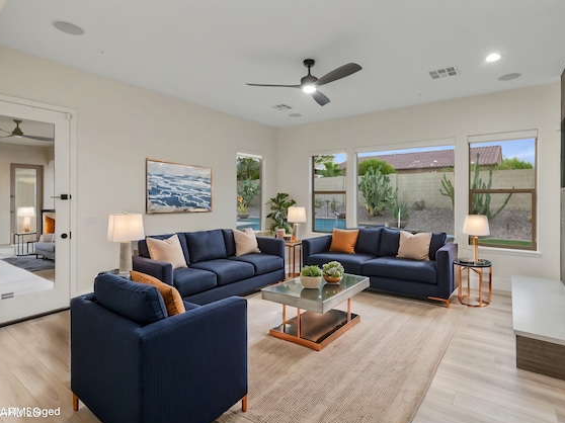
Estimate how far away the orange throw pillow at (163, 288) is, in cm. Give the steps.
Edges: (133, 270), (179, 314)
Actual span ≈ 38.0 cm
Span in the image = √((179 - 133)² + (314 - 270)²) = 64 px
Focal length ≈ 330 px
Distance from the camera = focal length · actual span / span in the image = 330 · 38.0 / 64 = 195.9 cm
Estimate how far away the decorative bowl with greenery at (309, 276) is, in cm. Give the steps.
Edges: (311, 265), (311, 288)
Actual span ≈ 24.2 cm
Span in the image = 288 - 265 = 23 px
Distance from the camera = focal length · actual span / span in the image = 330 · 24.2 / 23 = 347.2 cm
